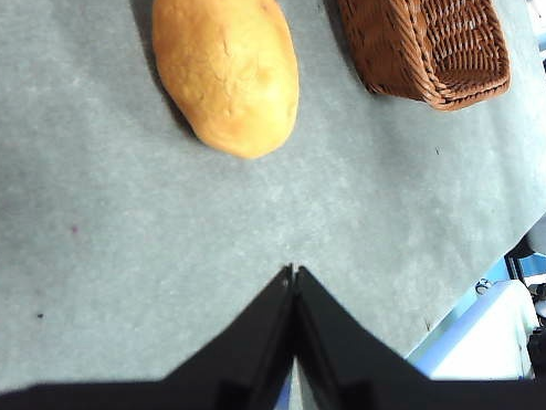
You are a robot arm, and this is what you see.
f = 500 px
depth separation the point at (249, 231) to the point at (432, 156) = 7.1in.
nearest to cam (the point at (160, 409)|the point at (202, 239)) = The point at (160, 409).
camera distance difference the point at (189, 132) vs the point at (67, 227) = 2.0in.
the point at (63, 130) distance from lens = 7.9in.
